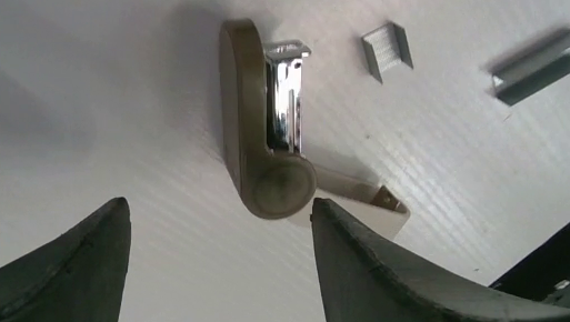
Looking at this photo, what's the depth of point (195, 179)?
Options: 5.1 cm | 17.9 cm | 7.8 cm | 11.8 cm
17.9 cm
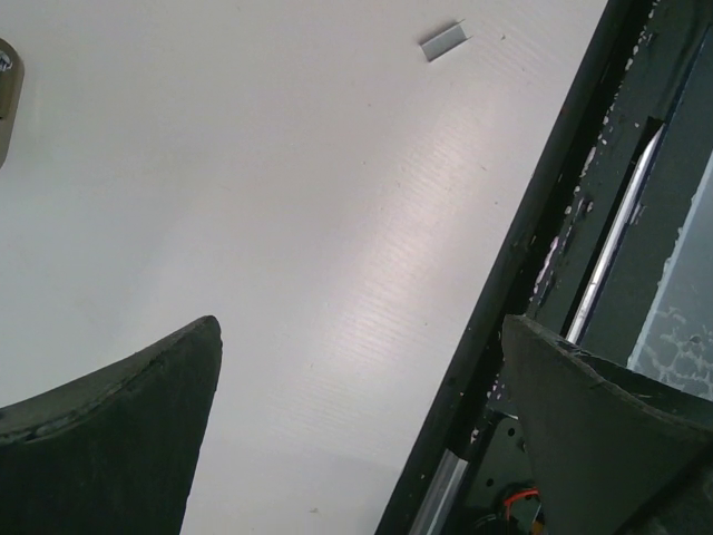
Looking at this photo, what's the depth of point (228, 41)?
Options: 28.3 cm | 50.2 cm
28.3 cm
